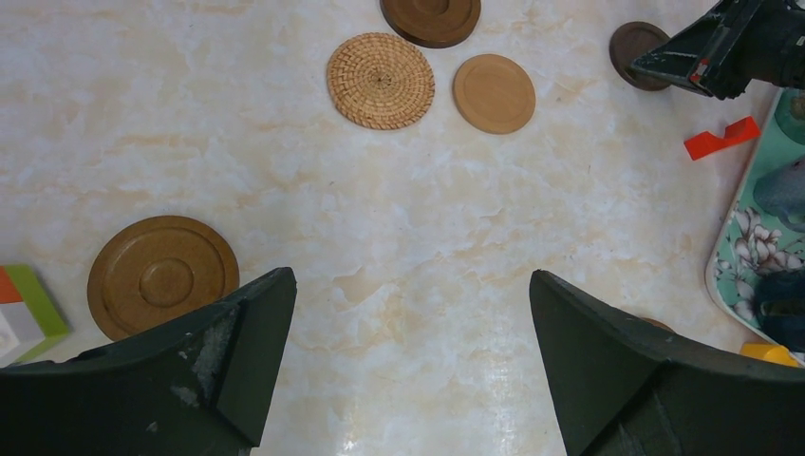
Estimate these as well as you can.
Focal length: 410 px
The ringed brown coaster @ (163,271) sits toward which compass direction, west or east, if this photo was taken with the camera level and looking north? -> west
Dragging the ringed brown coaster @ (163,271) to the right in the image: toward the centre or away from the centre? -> toward the centre
